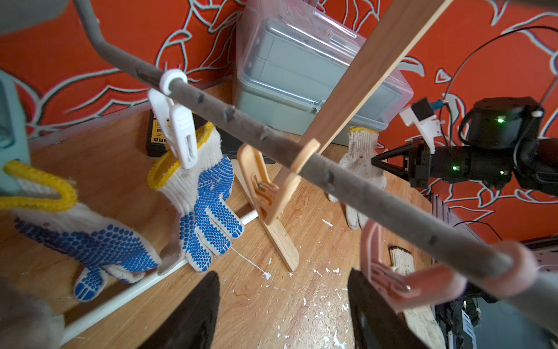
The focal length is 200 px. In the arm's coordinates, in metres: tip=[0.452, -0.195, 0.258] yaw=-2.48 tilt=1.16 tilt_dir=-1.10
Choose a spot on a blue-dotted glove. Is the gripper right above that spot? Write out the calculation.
Blue-dotted glove: at (205, 205)
Where the gripper would land: (212, 311)
Gap right in the picture ≈ -0.043 m
Gap up in the picture ≈ 0.088 m
Picture right, in the arm's axes = (cos(yaw), sin(yaw)) = (cos(-2.48), sin(-2.48)) = (-0.789, -0.614)
Picture up, in the arm's axes = (-sin(yaw), cos(yaw)) = (0.614, -0.789)
Move = gap right · picture right + gap up · picture up = -0.043 · (-0.789, -0.614) + 0.088 · (0.614, -0.789) = (0.088, -0.043) m
Target = tip + move = (0.452, -0.195) + (0.088, -0.043) = (0.540, -0.238) m
Length of the move = √(0.088² + (-0.043)²) = 0.098 m
Lined up (within 0.02 m)? 0.098 ≥ 0.02, so no
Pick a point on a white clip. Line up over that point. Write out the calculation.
White clip: at (178, 133)
Where the gripper would land: (212, 311)
Gap right in the picture ≈ -0.073 m
Gap up in the picture ≈ 0.087 m
Picture right, in the arm's axes = (cos(yaw), sin(yaw)) = (cos(-2.48), sin(-2.48)) = (-0.789, -0.614)
Picture up, in the arm's axes = (-sin(yaw), cos(yaw)) = (0.614, -0.789)
Move = gap right · picture right + gap up · picture up = -0.073 · (-0.789, -0.614) + 0.087 · (0.614, -0.789) = (0.111, -0.024) m
Target = tip + move = (0.452, -0.195) + (0.111, -0.024) = (0.563, -0.219) m
Length of the move = √(0.111² + (-0.024)²) = 0.114 m
Lined up already (within 0.02 m)? 0.114 ≥ 0.02, so no
